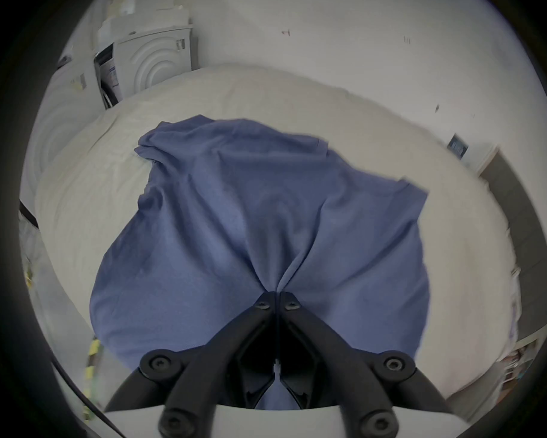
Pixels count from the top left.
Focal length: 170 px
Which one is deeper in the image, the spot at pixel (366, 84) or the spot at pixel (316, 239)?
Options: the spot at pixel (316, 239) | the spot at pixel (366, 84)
the spot at pixel (366, 84)
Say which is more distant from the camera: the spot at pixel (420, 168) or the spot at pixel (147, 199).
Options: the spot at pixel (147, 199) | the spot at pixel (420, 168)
the spot at pixel (420, 168)
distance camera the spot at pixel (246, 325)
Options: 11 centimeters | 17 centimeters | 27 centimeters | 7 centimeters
7 centimeters
